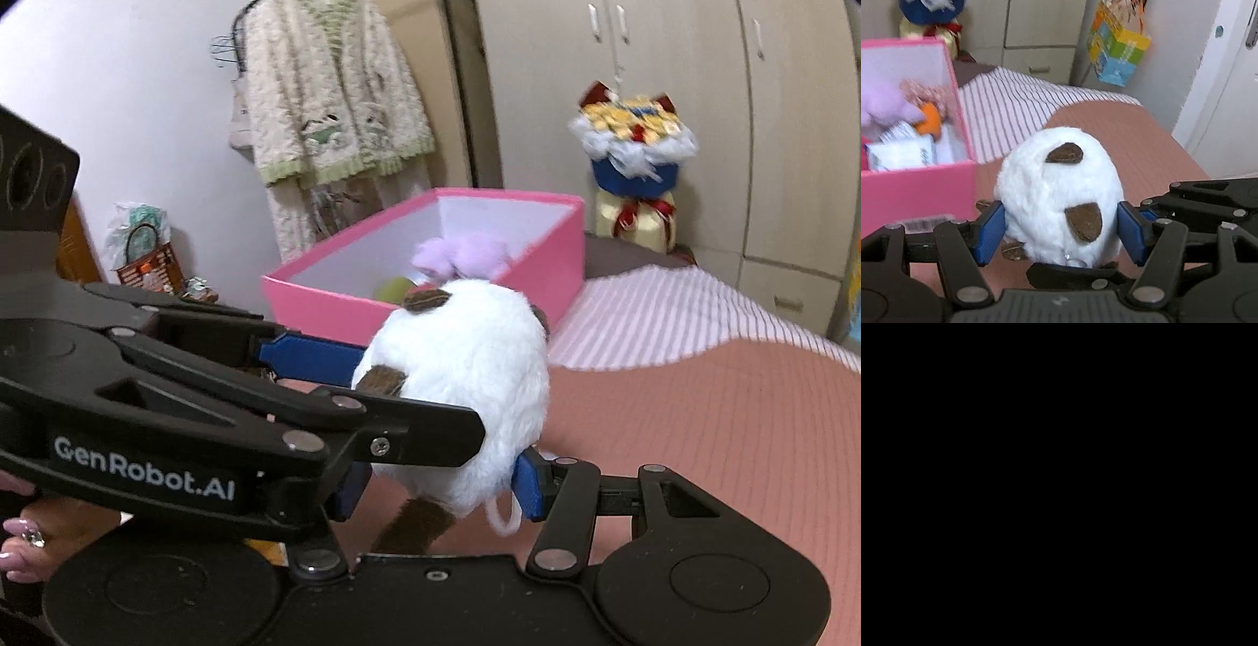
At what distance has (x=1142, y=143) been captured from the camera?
0.484 meters

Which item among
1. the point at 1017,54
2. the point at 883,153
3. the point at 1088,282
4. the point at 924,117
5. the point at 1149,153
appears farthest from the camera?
the point at 1017,54

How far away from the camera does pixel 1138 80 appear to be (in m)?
0.944

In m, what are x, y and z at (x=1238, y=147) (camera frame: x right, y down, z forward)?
(0.713, -0.041, 1.047)

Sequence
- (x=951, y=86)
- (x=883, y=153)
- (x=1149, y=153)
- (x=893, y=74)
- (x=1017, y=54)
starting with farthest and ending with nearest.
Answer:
(x=1017, y=54) → (x=1149, y=153) → (x=893, y=74) → (x=951, y=86) → (x=883, y=153)

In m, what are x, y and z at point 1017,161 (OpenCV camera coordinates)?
(-0.022, 0.000, 0.157)

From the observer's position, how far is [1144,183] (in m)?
0.400

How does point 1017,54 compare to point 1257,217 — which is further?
point 1017,54

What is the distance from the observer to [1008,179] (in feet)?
0.506

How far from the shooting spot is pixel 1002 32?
1.063 m

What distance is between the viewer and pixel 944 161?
0.344m

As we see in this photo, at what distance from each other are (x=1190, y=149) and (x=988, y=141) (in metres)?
0.754

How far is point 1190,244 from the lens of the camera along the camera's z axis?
96 millimetres

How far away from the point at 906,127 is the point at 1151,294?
34.0 centimetres

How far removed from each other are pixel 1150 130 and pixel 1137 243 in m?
0.440

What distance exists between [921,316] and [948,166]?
156 millimetres

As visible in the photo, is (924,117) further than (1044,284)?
Yes

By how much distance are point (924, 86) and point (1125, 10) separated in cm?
70.9

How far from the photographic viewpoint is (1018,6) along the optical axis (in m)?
1.020

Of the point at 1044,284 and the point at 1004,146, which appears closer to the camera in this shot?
the point at 1044,284

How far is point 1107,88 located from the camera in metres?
1.137

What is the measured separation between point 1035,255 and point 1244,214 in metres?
0.116

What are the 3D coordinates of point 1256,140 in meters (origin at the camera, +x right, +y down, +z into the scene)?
(0.828, -0.074, 1.063)
